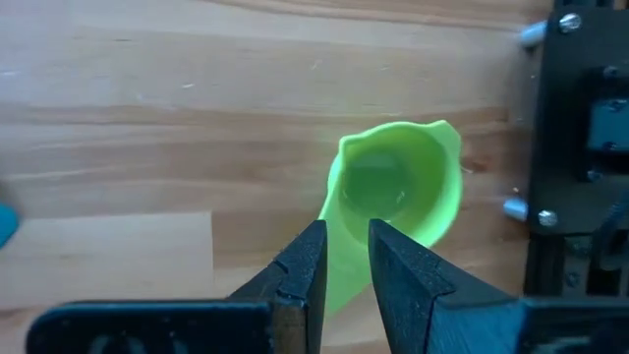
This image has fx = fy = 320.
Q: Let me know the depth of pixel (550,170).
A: That's 0.184 m.
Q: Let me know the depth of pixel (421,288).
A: That's 0.064 m.
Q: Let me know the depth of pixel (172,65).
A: That's 0.155 m.
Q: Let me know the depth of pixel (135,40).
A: That's 0.150 m.
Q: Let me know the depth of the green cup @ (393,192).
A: That's 0.186 m.
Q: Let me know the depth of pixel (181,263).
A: That's 0.171 m.
